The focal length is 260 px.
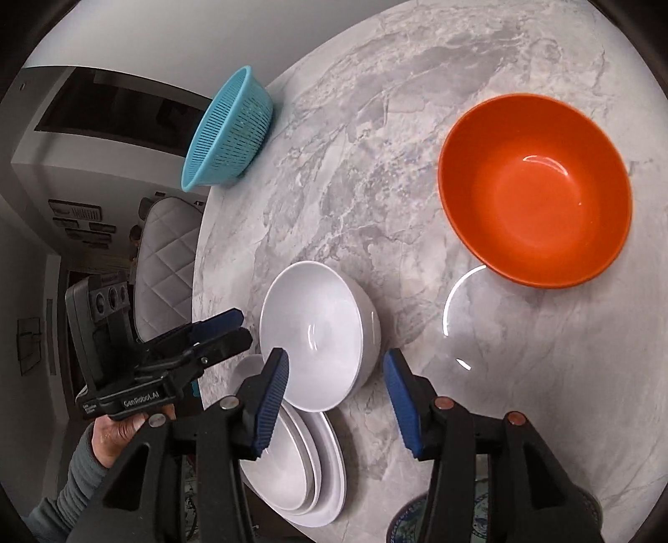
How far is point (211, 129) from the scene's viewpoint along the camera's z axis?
439mm

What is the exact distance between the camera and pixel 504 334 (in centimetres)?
13.6

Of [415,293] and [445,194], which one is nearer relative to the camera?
[445,194]

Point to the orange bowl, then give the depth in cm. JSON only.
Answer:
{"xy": [535, 188], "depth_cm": 11.5}

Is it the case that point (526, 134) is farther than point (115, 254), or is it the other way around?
point (115, 254)

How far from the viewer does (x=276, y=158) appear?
1.107 feet

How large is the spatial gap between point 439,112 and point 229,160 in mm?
313

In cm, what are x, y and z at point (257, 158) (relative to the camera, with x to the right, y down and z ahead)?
(-13.2, -22.1, 38.2)

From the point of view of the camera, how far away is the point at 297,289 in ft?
0.71

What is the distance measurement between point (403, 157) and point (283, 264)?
6.93 inches

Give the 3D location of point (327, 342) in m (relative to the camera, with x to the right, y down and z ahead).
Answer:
(-0.007, 0.047, 0.220)

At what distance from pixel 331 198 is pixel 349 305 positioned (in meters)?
0.12

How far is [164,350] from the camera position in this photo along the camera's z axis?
0.19 m

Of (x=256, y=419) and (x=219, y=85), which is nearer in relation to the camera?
(x=256, y=419)

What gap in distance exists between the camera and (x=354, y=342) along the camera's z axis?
20.2 cm

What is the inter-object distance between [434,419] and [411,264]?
0.433ft

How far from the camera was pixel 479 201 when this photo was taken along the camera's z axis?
0.444 ft

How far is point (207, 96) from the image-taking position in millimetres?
791
